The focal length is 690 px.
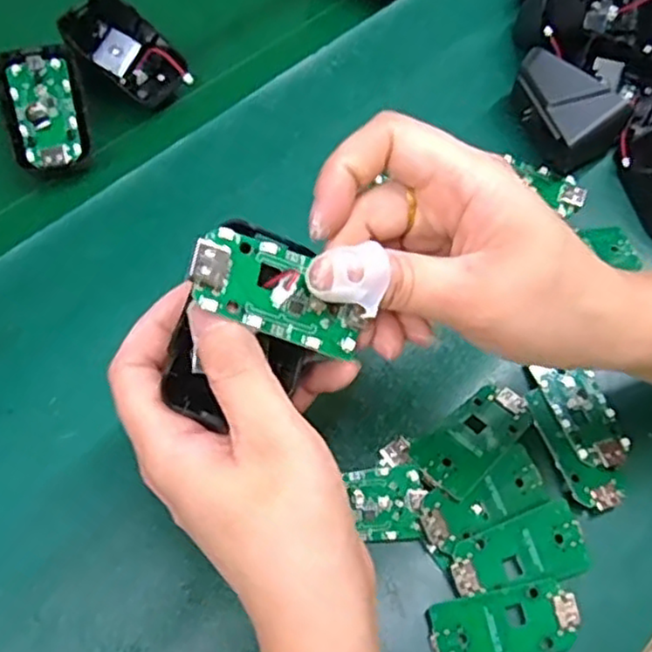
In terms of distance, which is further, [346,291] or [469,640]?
[469,640]

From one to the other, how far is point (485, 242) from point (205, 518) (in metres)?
0.12

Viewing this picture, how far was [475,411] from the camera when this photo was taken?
0.33m

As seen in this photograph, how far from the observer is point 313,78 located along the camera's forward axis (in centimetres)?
43.6

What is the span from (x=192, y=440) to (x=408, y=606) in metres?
0.14

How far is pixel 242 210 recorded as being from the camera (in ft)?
1.28

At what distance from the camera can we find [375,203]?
0.800 feet

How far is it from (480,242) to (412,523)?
5.48 inches

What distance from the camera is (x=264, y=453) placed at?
20.2cm

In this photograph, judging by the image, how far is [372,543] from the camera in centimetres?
30.3

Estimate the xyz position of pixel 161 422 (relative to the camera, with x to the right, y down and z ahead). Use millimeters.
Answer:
(-52, 31, 219)

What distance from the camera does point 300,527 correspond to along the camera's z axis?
19.9 centimetres

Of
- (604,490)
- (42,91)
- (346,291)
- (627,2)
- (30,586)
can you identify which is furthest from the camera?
(627,2)

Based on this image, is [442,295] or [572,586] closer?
[442,295]

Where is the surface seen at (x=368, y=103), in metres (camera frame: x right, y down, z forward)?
(0.026, -0.137, 0.435)

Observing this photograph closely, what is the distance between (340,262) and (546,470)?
164 mm

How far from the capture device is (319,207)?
23.4 cm

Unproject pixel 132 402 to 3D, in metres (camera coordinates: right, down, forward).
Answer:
(-0.063, 0.025, 0.225)

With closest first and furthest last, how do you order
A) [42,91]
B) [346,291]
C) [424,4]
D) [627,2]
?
[346,291] < [42,91] < [627,2] < [424,4]

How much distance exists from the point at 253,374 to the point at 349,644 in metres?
0.08

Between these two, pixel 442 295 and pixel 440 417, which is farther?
pixel 440 417

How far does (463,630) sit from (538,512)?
63mm

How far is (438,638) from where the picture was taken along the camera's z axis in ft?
0.94
